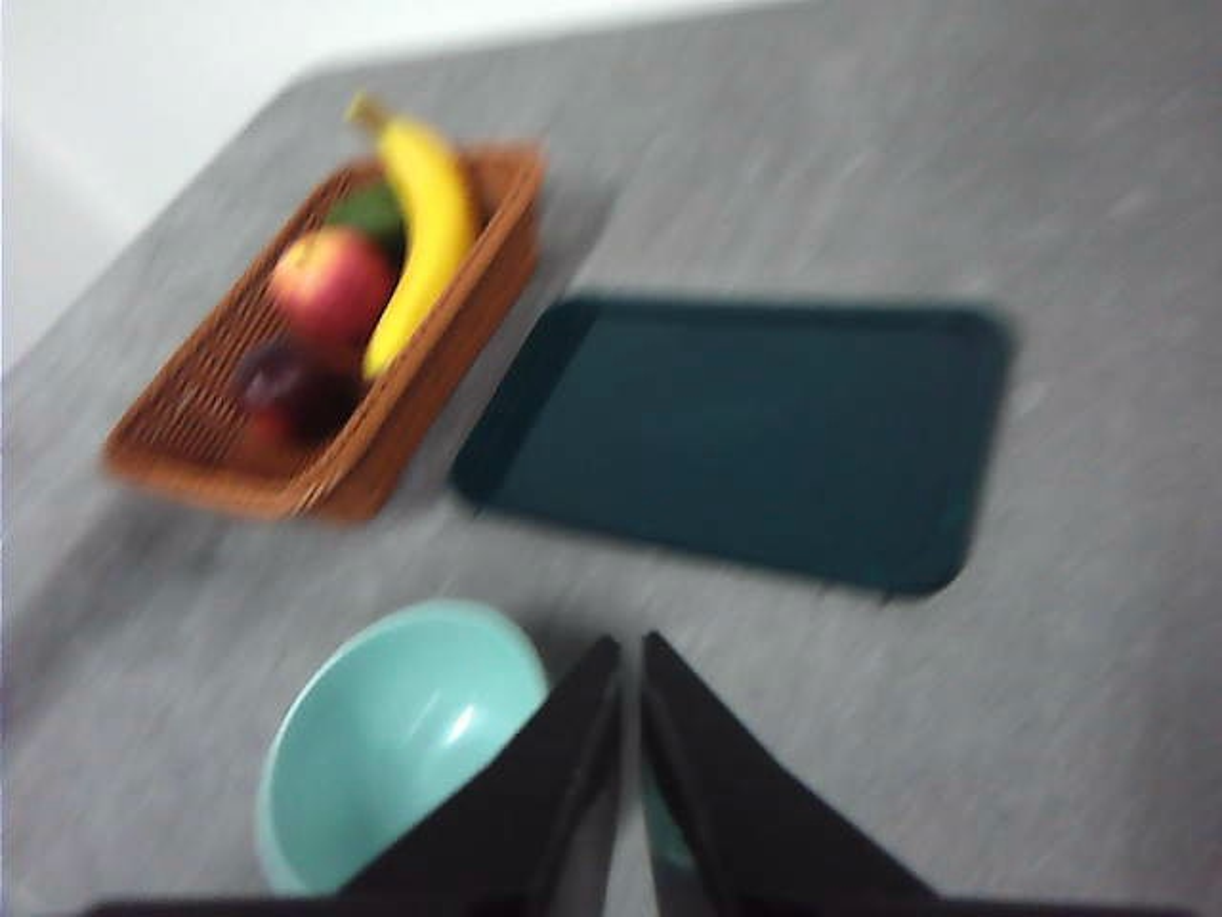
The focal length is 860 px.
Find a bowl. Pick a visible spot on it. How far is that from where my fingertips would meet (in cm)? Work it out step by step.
Where the fingertips would meet: pixel (633, 662), depth ≈ 12.3 cm
Bowl: pixel (417, 702), depth ≈ 36.8 cm
Forward = object depth − fingertip depth = 36.8 − 12.3 = 24.5 cm
Right of the fingertips ≈ -9.0 cm
Down from the fingertips ≈ 7.5 cm
Straight-line distance = √(forward² + right² + down²) = √(24.5² + (-9.0)² + 7.5²) = 27.2 cm
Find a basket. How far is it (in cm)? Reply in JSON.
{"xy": [180, 444], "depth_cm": 53.2}
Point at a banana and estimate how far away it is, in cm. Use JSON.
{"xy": [422, 167], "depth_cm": 53.8}
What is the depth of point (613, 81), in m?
0.676
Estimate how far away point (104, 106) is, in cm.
95.0
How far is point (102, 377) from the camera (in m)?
0.685
